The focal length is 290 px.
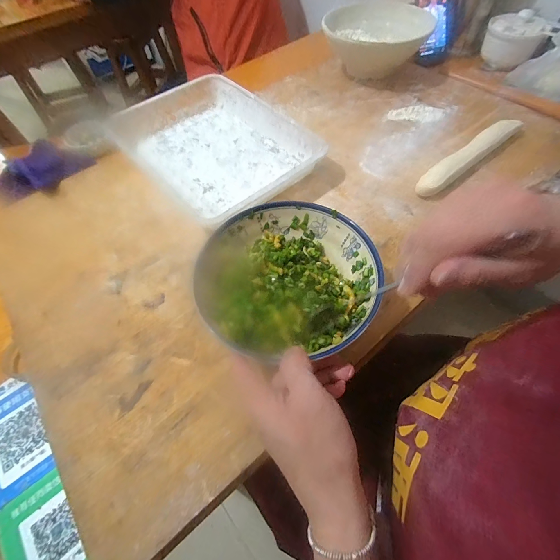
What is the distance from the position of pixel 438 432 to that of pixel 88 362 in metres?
0.336

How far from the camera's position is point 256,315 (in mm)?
264

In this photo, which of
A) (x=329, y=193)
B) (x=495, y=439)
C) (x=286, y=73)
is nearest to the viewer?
(x=495, y=439)

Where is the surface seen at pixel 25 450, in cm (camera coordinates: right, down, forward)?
(-26.6, 17.8, 30.2)

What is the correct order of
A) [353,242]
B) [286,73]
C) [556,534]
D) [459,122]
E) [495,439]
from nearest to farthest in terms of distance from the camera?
1. [556,534]
2. [495,439]
3. [353,242]
4. [459,122]
5. [286,73]

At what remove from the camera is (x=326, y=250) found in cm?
34.4

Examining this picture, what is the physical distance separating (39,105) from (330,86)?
7.581 ft

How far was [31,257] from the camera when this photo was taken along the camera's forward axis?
404mm

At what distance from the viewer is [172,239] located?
0.415 m

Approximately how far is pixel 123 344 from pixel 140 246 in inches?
5.88

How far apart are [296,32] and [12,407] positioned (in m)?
1.569

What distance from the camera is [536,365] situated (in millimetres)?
180

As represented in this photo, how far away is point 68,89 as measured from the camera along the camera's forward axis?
197.0 cm

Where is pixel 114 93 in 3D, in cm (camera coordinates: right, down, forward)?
(-122.4, -137.2, 212.8)

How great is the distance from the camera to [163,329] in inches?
13.43

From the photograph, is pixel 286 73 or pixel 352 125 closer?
pixel 352 125

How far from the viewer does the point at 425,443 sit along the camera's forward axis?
199 mm

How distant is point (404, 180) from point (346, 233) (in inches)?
7.90

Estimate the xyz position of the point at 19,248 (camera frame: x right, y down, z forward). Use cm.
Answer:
(-37.5, -4.5, 41.6)

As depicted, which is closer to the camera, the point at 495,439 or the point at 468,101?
the point at 495,439

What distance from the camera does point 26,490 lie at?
0.937 feet

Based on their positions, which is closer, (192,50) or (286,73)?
(286,73)

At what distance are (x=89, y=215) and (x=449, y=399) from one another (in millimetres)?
518
